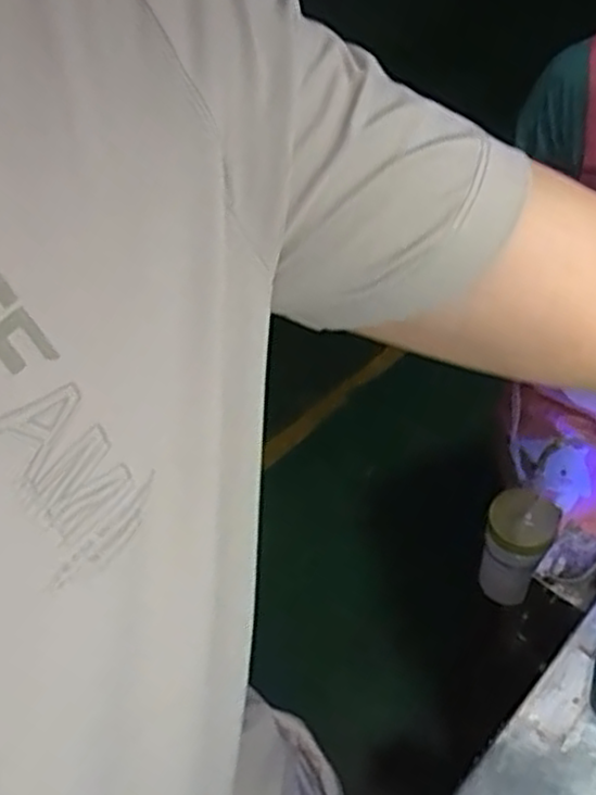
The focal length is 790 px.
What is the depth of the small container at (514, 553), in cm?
88.9
